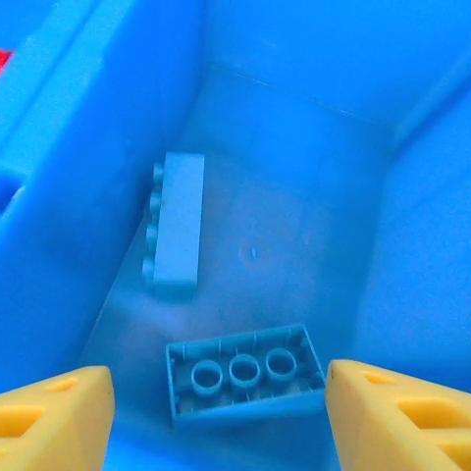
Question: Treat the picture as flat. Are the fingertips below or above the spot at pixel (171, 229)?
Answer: below

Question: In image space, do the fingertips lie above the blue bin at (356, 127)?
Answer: no

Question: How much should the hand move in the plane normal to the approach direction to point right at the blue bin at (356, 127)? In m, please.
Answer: right 0.088 metres; up 0.032 metres

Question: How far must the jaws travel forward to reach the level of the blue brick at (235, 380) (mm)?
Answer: 47 millimetres

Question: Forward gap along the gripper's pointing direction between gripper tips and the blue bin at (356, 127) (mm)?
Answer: 174 millimetres

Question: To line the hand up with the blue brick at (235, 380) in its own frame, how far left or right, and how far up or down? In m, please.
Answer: right 0.007 metres; down 0.048 metres

